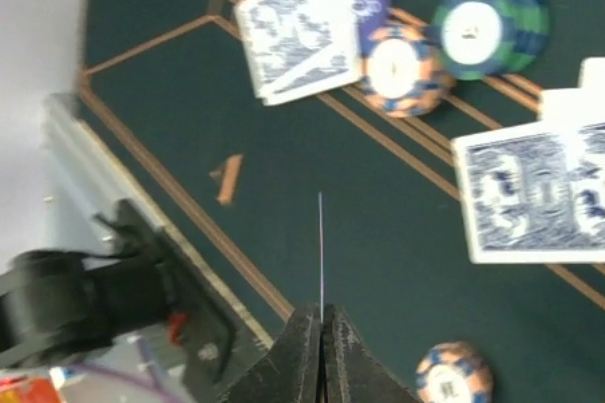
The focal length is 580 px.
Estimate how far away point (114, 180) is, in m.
0.58
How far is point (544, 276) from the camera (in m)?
0.27
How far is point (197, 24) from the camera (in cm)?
42.7
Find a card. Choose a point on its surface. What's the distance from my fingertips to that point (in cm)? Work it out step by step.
Where the fingertips would meet: at (320, 349), depth ≈ 14.8 cm
Card: at (552, 184), depth ≈ 25.7 cm
Ahead = object depth − fingertip depth = 25.7 − 14.8 = 10.9 cm
Right of the fingertips ≈ 10.1 cm
Down from the fingertips ≈ -5.4 cm
Straight-line distance = √(ahead² + right² + down²) = √(10.9² + 10.1² + (-5.4)²) = 15.8 cm
